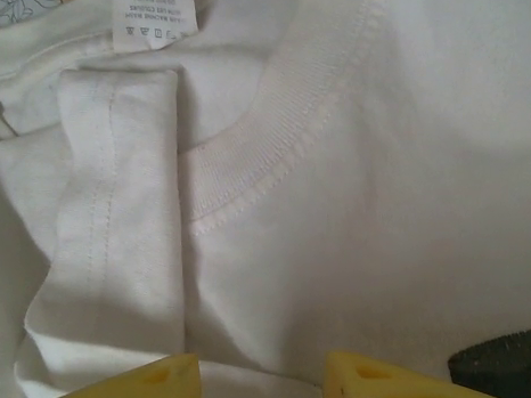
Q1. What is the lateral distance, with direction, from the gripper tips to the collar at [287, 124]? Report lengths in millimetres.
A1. 9 millimetres right

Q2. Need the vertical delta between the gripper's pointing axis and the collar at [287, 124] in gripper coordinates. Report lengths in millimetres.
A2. 37 millimetres up

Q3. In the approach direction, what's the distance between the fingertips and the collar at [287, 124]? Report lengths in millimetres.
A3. 61 millimetres

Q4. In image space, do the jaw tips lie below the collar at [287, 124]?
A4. yes

